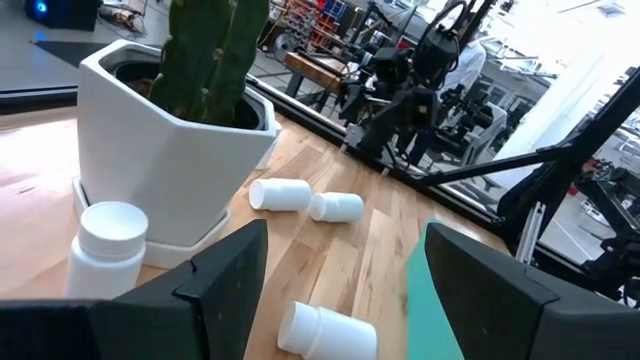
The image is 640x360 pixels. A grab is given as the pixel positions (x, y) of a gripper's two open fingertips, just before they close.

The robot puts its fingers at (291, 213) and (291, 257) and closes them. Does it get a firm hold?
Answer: No

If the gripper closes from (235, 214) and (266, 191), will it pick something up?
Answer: No

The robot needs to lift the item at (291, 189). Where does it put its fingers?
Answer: [[244, 183], [261, 223]]

